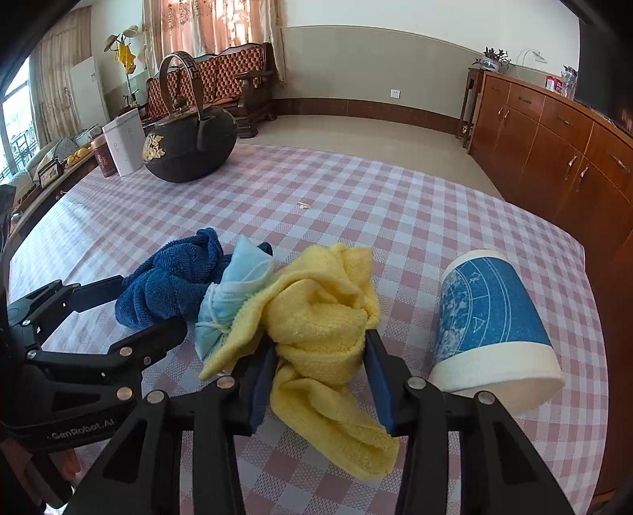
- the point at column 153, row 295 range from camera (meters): 0.120
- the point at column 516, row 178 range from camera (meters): 0.951
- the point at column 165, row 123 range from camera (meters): 0.223
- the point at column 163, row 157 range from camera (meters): 0.234
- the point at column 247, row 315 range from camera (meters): 0.098
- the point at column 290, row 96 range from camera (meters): 1.938
